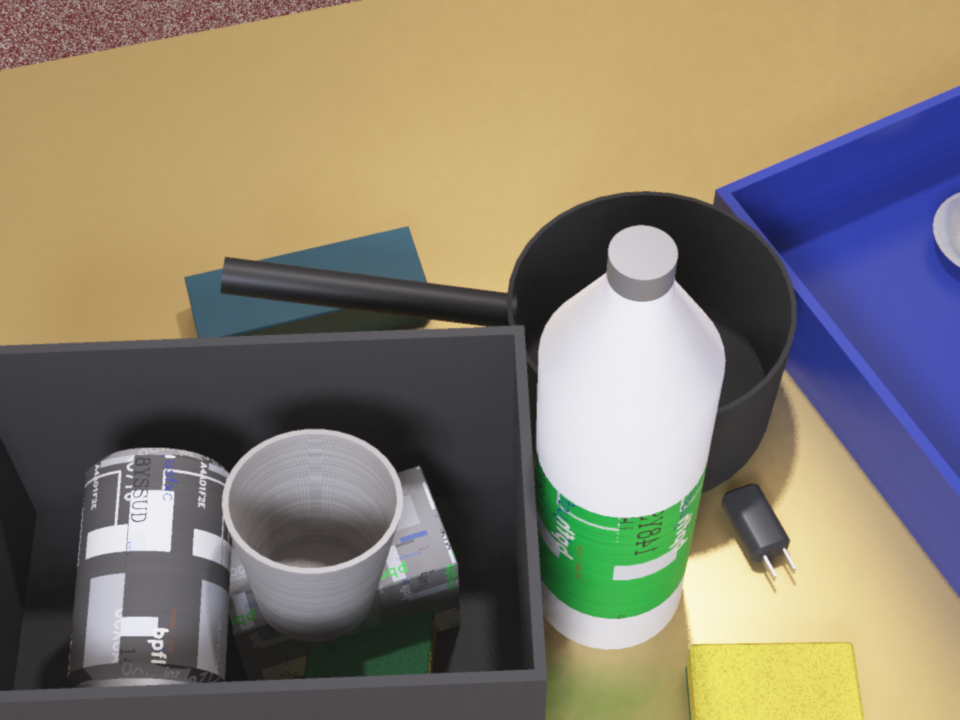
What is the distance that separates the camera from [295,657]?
91.0cm

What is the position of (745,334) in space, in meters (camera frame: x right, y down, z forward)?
(0.171, -0.016, 1.058)

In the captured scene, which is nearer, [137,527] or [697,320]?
[697,320]

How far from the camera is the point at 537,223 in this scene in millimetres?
1121

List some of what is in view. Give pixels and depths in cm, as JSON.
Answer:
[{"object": "jar", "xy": [151, 572], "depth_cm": 81.4}, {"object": "cup", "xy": [313, 525], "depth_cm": 87.8}]

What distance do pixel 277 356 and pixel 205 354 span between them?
0.124 ft

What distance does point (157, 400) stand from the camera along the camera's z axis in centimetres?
89.9

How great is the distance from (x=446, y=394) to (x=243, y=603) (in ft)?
0.516

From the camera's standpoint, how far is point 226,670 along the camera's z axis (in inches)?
36.78

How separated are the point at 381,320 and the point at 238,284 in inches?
5.50

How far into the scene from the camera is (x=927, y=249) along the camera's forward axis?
110.0 centimetres

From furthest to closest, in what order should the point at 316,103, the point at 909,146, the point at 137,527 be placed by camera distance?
the point at 316,103, the point at 909,146, the point at 137,527

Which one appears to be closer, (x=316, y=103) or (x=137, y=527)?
(x=137, y=527)

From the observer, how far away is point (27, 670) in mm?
936

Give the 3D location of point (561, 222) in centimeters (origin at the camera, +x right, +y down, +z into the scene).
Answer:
(5.0, -8.4, 100.4)

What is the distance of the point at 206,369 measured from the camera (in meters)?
0.876

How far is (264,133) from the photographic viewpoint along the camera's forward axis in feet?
3.842

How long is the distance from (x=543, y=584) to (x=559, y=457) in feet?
0.493
